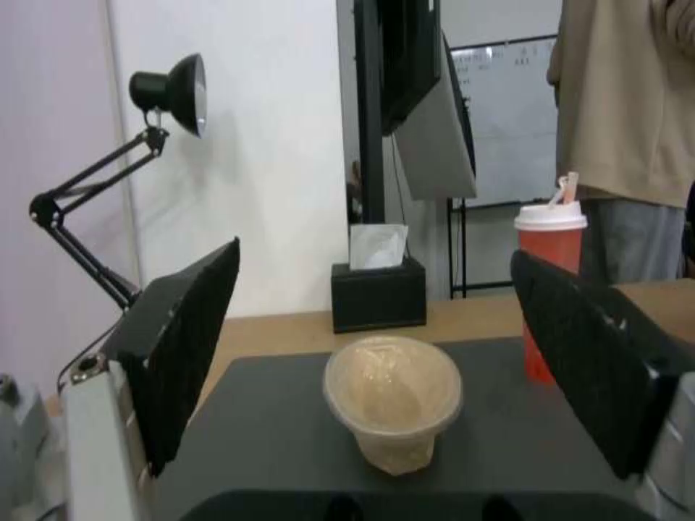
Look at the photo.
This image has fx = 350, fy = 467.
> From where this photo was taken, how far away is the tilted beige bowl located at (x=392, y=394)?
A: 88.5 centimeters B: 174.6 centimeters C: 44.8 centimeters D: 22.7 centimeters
C
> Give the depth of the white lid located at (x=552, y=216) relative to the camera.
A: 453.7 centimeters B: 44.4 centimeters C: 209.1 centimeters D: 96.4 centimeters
B
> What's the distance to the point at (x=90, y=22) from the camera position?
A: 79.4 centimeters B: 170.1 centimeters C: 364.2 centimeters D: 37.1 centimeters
A
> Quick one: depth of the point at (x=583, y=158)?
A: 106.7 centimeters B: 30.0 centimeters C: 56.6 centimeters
A
